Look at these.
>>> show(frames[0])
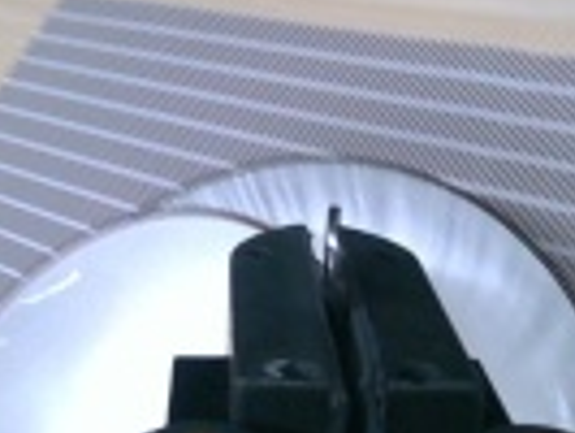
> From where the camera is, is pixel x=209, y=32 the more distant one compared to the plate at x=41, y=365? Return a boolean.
True
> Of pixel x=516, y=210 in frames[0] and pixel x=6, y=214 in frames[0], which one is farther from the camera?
Pixel x=6, y=214 in frames[0]
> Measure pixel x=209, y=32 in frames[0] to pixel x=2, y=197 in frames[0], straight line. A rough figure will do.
0.10 metres
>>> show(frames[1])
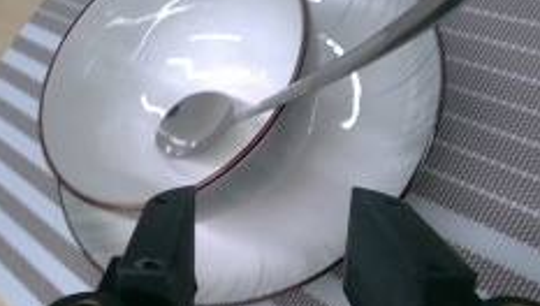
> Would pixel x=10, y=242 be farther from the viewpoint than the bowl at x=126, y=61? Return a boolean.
True
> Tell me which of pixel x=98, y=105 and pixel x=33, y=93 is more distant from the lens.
Pixel x=33, y=93
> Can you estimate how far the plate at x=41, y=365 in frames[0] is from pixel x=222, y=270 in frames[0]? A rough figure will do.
0.05 metres
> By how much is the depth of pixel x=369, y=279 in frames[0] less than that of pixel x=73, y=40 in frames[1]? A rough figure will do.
0.11 metres
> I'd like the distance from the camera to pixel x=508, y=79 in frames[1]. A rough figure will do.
0.22 metres
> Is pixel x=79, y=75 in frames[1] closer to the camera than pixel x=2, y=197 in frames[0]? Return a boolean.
True
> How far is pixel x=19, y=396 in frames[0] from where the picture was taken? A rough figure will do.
0.22 metres
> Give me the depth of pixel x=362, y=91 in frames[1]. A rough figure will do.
0.23 metres
